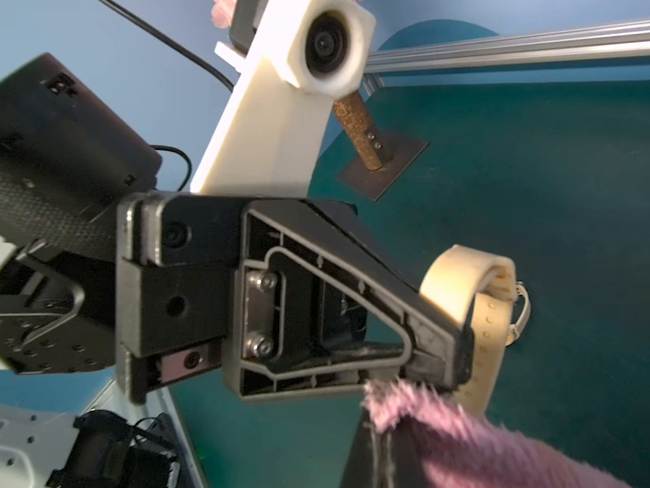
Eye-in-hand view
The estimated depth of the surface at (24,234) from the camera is 17 centimeters.
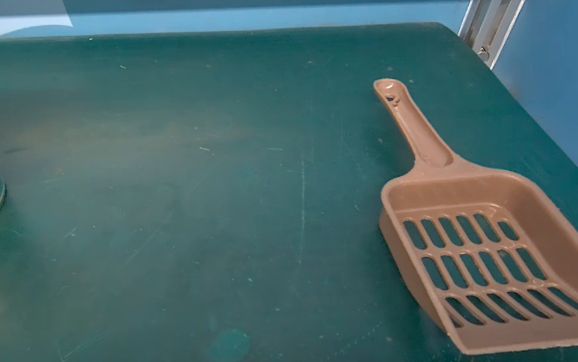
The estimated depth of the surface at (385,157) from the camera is 31 centimeters.
